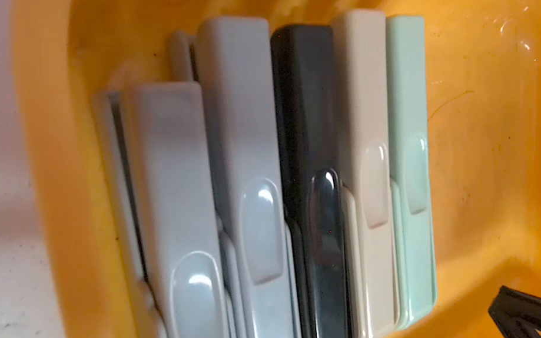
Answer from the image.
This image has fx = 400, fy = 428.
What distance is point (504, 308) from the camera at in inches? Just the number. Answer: 8.6
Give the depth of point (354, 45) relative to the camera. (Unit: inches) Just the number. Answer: 6.1
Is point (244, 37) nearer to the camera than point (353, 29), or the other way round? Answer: point (244, 37)
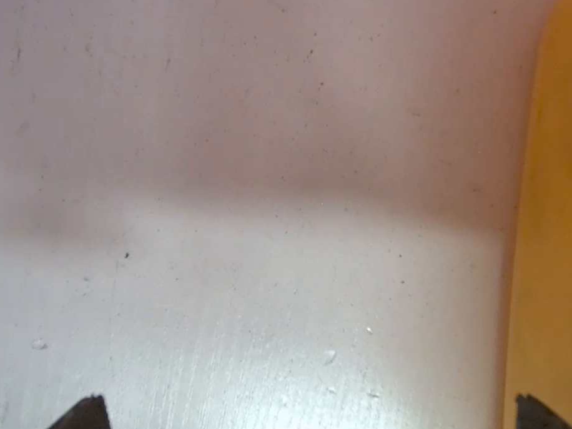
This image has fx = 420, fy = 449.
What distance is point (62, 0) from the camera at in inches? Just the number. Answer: 5.0
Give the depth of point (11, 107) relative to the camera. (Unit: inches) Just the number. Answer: 5.1
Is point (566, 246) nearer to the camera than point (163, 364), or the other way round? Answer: point (566, 246)
